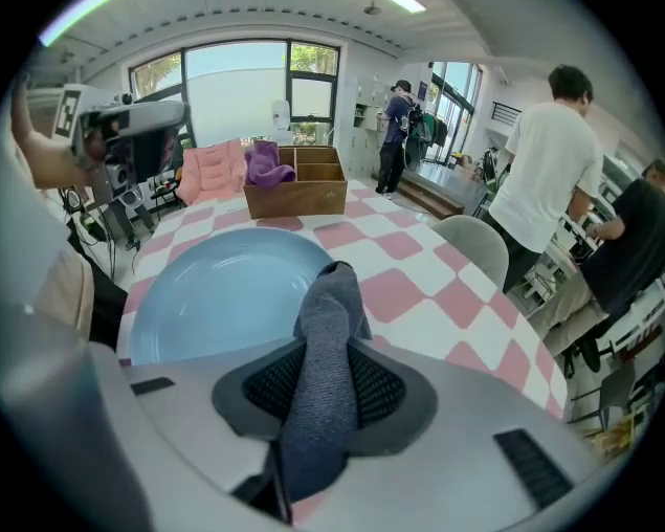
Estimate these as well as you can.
[request] Which one is closer to the lens, the plate at (217, 290) or pixel (429, 270), in this image? Answer in a sentence. Write 'N/A' for anything that's not in the picture.
[reply] Between the plate at (217, 290) and pixel (429, 270), the one more in the foreground is the plate at (217, 290).
[request] From the camera, how far is the cloth at (327, 332)? Answer in a sentence. Write 'N/A' for anything that's not in the picture.
[reply] The z-distance from the camera to the cloth at (327, 332) is 99 millimeters.
[request] What is the depth value of pixel (252, 182)? Answer in a sentence.
[reply] The distance between the lens and pixel (252, 182) is 246 millimeters.
